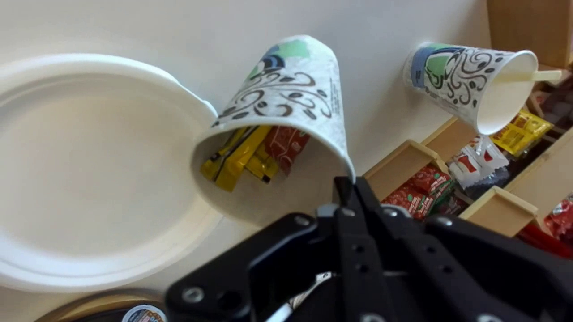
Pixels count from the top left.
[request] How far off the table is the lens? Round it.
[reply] The camera is at 28 cm.
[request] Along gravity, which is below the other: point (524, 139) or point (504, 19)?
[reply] It's point (504, 19).
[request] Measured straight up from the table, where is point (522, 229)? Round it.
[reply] It's 18 cm up.
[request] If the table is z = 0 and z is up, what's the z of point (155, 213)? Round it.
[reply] Its height is 0 cm.
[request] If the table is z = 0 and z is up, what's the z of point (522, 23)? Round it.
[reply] Its height is 5 cm.
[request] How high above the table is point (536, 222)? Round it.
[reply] Its height is 18 cm.
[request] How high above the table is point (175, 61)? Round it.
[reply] Its height is 0 cm.
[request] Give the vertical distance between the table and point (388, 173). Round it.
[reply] It's 2 cm up.
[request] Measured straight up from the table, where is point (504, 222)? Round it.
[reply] Its height is 16 cm.
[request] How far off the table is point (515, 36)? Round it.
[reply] Its height is 4 cm.
